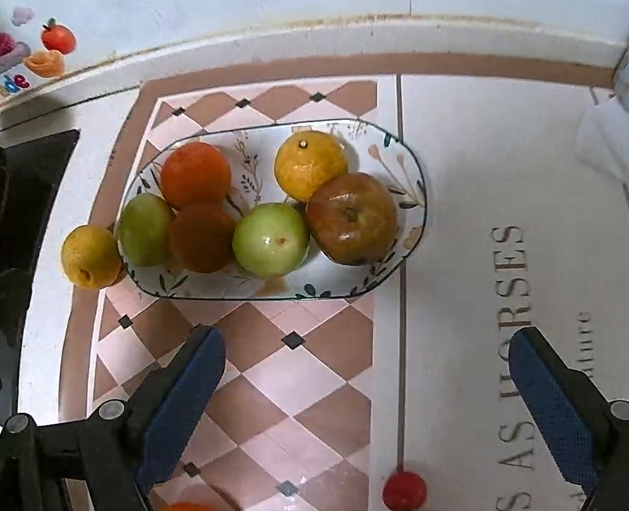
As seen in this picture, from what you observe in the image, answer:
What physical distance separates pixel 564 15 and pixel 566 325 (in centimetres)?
32.4

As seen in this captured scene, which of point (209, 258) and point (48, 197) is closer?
point (209, 258)

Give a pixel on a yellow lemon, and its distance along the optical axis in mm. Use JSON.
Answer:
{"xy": [91, 255], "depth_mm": 296}

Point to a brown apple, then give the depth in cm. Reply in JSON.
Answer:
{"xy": [351, 218], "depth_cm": 24.2}

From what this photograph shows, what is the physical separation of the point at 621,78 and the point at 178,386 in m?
0.474

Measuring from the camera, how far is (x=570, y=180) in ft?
0.936

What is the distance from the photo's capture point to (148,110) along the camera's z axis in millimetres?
416

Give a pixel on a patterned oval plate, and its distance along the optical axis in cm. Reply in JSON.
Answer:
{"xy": [404, 250], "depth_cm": 26.8}

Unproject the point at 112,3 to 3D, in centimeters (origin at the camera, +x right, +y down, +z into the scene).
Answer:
(-24.6, -27.6, 31.8)

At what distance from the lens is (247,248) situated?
0.260 meters

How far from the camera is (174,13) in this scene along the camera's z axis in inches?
13.45

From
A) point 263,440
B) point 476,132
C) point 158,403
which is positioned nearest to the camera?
point 158,403

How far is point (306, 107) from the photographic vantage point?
366mm

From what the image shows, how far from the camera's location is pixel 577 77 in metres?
0.319

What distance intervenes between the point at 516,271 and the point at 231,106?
1.083ft

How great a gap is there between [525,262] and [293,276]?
18.7 centimetres

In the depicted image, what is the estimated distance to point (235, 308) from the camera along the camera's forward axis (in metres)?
0.309

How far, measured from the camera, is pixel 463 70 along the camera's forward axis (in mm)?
347

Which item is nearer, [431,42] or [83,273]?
[83,273]

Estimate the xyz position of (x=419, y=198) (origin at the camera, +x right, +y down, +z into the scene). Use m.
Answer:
(0.080, -0.044, 0.279)
